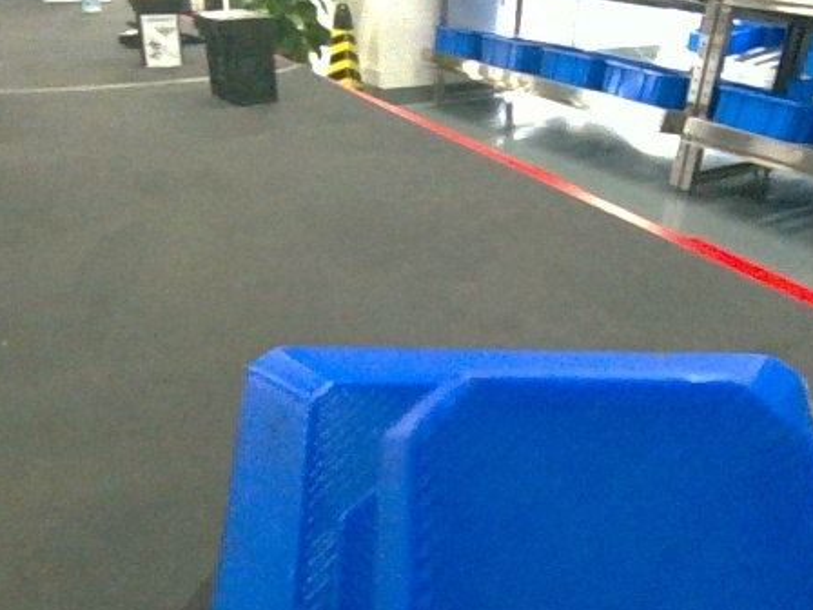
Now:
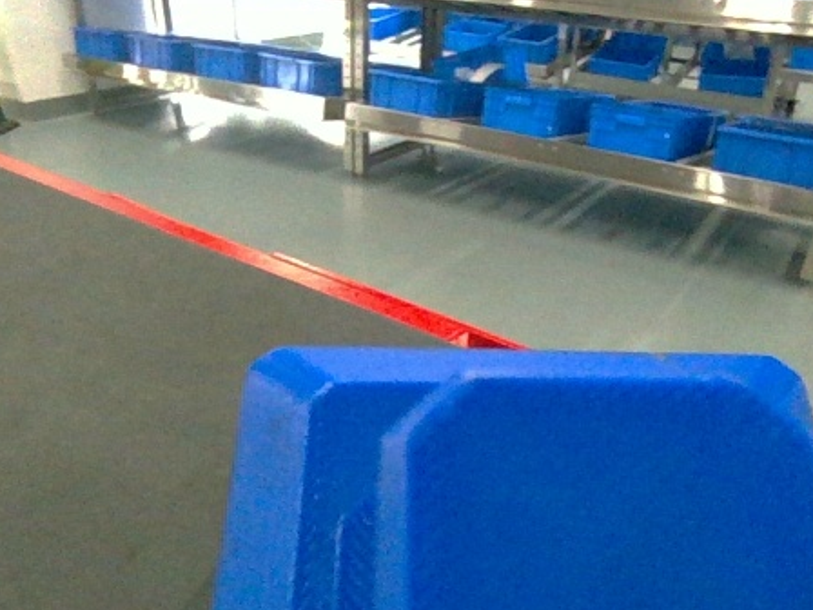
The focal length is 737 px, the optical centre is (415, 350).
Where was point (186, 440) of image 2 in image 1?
hidden
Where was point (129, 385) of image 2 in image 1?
[598, 327]
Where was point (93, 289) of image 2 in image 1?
[546, 247]
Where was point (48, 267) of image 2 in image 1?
[504, 224]
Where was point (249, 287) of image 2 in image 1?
[681, 268]
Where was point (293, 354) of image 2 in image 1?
on the gripper
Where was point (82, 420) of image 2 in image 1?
[567, 345]
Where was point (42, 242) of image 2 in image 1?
[494, 203]
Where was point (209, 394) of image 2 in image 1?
[667, 348]
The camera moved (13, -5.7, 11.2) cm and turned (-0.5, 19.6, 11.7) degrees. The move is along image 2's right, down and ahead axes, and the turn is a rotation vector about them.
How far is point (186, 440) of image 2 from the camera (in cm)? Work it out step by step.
In image 1: hidden, so can't triangulate
Depth by eye ≈ 45.7 cm
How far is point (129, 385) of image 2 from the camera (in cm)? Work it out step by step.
In image 1: (598, 327)
Lens distortion: small
Without the rotation = (598, 327) rotated by (0.5, -19.6, -11.7) degrees = (335, 311)
Parallax in x = 335 − 129 = 206 px
Pixels from centre = 335 − 415 = -80 px
Depth = (focal length × move right − pixels from centre × move ahead) / parallax = (737 × 13 − (-80) × 11.2) / 206 = (9581 − (-896)) / 206 = 10477 / 206 = 50.9 cm
